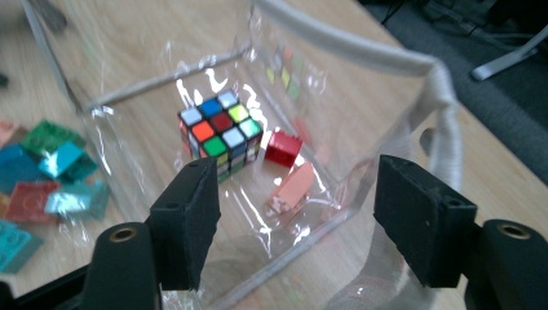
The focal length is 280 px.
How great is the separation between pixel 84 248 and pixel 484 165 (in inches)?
17.36

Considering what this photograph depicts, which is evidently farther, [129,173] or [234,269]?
[129,173]

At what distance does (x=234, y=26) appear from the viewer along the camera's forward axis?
1.270 feet

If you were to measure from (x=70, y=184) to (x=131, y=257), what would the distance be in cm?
24.3

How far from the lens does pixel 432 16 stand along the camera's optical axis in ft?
5.234

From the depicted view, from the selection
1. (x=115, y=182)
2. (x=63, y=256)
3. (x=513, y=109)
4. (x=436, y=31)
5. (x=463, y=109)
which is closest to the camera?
(x=63, y=256)

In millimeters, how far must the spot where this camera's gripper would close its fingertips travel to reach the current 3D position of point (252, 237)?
170

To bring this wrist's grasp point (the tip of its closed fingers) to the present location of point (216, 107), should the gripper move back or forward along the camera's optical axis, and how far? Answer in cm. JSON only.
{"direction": "forward", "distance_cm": 14.2}

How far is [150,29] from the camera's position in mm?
364

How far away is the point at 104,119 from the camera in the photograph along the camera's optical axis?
0.294 metres

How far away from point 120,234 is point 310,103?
300 mm

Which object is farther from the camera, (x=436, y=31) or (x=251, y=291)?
(x=436, y=31)

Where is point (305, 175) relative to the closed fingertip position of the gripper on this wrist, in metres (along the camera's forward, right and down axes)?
(0.156, 0.022, 0.012)

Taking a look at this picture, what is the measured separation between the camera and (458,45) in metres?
1.506

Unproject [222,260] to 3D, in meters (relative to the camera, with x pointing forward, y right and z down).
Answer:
(0.251, -0.045, 0.094)

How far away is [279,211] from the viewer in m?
0.273

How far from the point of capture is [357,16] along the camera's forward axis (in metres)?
0.439

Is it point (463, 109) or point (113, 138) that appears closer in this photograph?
point (113, 138)

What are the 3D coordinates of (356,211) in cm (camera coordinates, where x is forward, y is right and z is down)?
(28.8, 8.4, 5.7)

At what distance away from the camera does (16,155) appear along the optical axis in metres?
0.233

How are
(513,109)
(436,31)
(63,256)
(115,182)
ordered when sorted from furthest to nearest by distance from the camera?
(436,31)
(513,109)
(115,182)
(63,256)

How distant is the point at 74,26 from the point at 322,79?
12.52 inches

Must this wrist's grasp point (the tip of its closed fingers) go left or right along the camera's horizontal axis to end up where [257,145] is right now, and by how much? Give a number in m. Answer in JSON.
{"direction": "left", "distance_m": 0.024}

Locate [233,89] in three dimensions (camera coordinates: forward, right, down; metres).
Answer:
(0.337, -0.048, -0.078)

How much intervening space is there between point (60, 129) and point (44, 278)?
0.128 meters

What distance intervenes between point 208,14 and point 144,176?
249 millimetres

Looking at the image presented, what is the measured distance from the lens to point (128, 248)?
58mm
